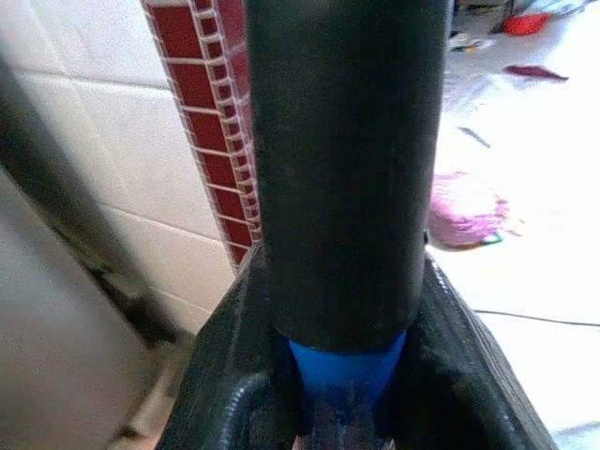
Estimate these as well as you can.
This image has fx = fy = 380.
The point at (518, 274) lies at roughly 101.1 centimeters from the camera.
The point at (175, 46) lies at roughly 33.3 centimeters from the camera.
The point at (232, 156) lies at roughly 39.3 centimeters from the camera.
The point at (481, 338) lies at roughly 6.0 centimeters from the camera.
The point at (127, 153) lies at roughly 51.9 centimeters from the camera.
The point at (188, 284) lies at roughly 74.2 centimeters from the camera.
